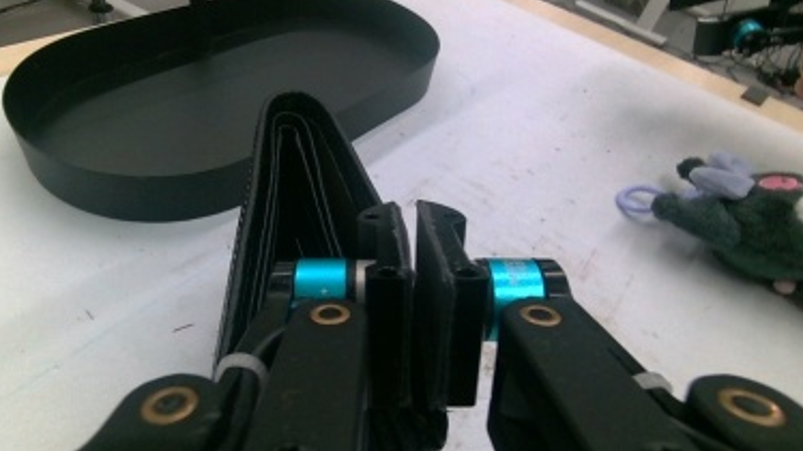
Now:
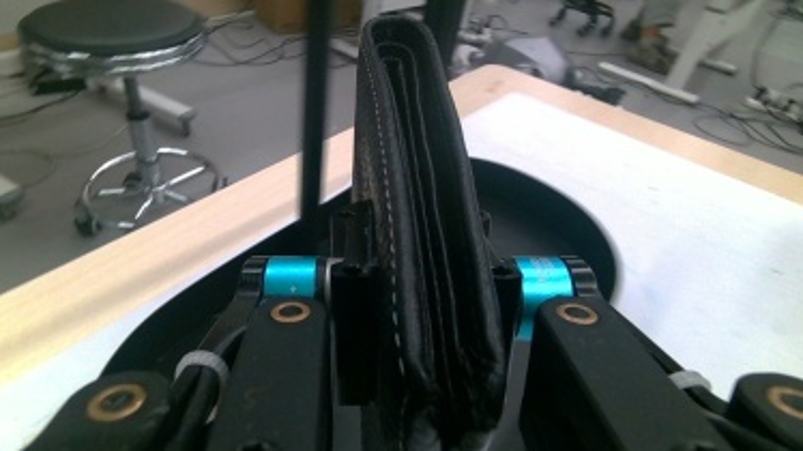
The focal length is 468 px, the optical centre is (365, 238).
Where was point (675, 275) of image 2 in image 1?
[498, 83]
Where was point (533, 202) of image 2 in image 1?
[394, 23]
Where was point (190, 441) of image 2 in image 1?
on the gripper
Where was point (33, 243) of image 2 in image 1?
hidden
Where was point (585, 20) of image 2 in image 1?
out of view
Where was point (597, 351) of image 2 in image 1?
on the gripper
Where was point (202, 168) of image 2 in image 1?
hidden
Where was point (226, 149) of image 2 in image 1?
hidden
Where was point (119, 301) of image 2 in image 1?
hidden
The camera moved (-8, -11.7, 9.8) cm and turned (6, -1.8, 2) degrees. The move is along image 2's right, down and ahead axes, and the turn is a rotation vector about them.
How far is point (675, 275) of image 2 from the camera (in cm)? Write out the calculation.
In image 1: (498, 83)
Lens distortion: small
With the camera's turn undone = (498, 83) rotated by (-6, 1.8, -2) degrees = (505, 130)
Shift in x = 505 - 675 = -170 px
Pixels from centre = 505 - 365 = 140 px
Depth = (focal length * move right - pixels from centre * move ahead) / shift = (468 * (-8) - 140 * 9.8) / (-170) = (-3744 - 1372) / (-170) = -5116 / (-170) = 30.1 cm
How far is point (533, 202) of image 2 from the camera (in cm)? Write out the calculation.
In image 1: (394, 23)
Lens distortion: small
With the camera's turn undone = (394, 23) rotated by (-6, 1.8, -2) degrees = (401, 78)
Shift in x = 401 - 533 = -132 px
Pixels from centre = 401 - 365 = 36 px
Depth = (focal length * move right - pixels from centre * move ahead) / shift = (468 * (-8) - 36 * 9.8) / (-132) = (-3744 - 352.8) / (-132) = -4096.8 / (-132) = 31.0 cm
